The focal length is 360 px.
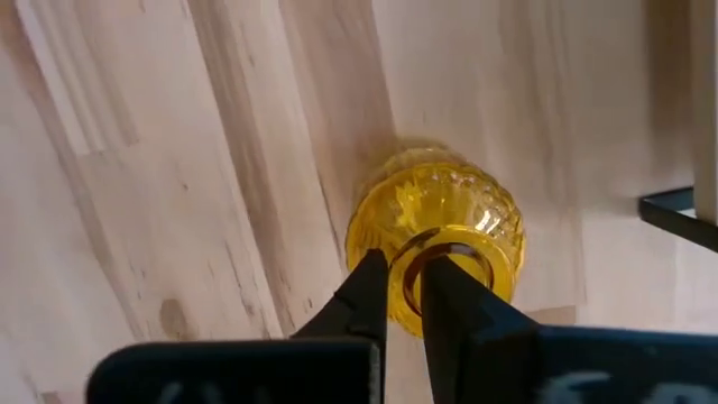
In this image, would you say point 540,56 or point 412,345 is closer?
point 540,56

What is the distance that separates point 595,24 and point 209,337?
268 mm

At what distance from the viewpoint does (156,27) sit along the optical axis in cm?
18.0

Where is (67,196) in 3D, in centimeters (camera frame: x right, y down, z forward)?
(-17.1, -0.3, 20.5)

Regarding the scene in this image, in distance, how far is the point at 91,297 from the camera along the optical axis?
0.724 feet

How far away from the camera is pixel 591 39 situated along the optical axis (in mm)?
168

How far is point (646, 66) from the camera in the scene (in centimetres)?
16.9

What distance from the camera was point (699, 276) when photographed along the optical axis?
0.193m

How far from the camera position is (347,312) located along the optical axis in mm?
67

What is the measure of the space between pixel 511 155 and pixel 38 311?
0.974 ft

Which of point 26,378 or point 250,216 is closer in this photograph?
point 250,216

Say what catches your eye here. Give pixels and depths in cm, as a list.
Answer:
- held amber vase [436, 229]: 10.7 cm

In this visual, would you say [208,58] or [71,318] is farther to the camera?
[71,318]

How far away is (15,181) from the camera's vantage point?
0.672 ft

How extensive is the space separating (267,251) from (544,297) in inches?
6.20

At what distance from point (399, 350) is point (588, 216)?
0.422 feet

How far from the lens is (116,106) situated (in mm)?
191

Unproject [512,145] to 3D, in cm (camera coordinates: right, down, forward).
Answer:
(7.3, -2.8, 18.3)
